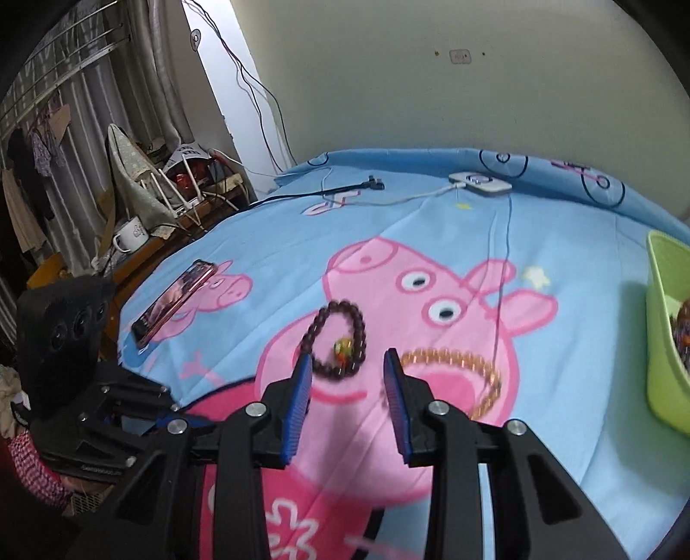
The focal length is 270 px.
Depth comparison of the surface at (511, 223) and the surface at (452, 139): the farther is the surface at (452, 139).
The depth of the surface at (492, 201) is 28.9 centimetres.
As the crow flies, the surface at (511, 223) to the surface at (492, 201) is 6.0 centimetres.
Looking through the camera, the surface at (339, 257) is about 28.1 centimetres away.
The camera is separated from the surface at (190, 190) by 66.5 centimetres.
The distance between the camera and the surface at (269, 97) comes out to 57.5 centimetres.
Measured point to point, the surface at (186, 232) and the surface at (190, 190) are 15.2 centimetres apart.
